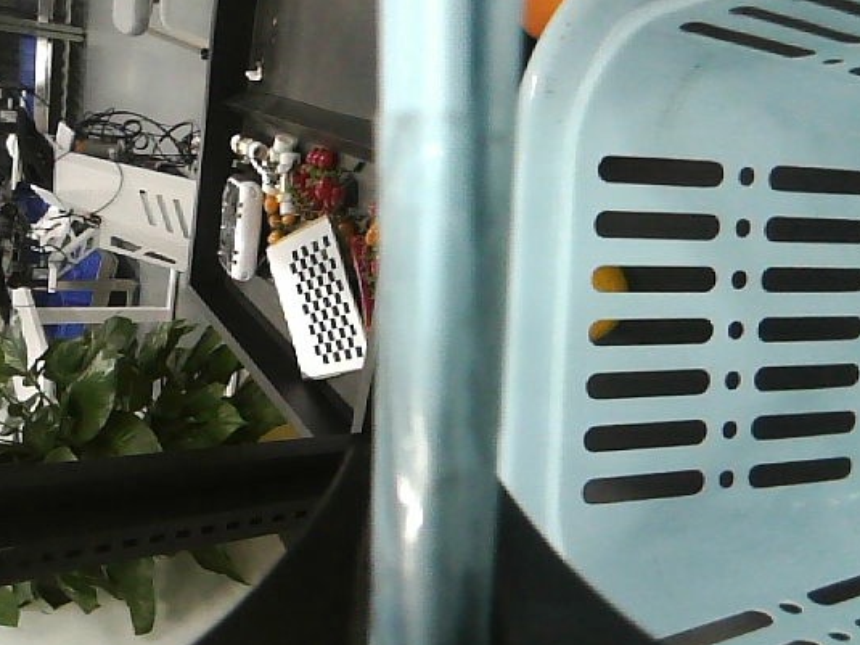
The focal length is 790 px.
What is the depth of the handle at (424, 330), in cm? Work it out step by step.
True span: about 1.2 cm
Edge pixels: (376, 330), (501, 331)
Span in pixels = sqrt((501 - 376)^2 + (331 - 330)^2) = 125 px
Depth = focal length * true span / span in pixels = 790 * 1.2 / 125 = 7.6 cm
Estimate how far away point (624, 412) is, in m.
0.260
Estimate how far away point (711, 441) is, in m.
0.271
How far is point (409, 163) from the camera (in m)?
0.071
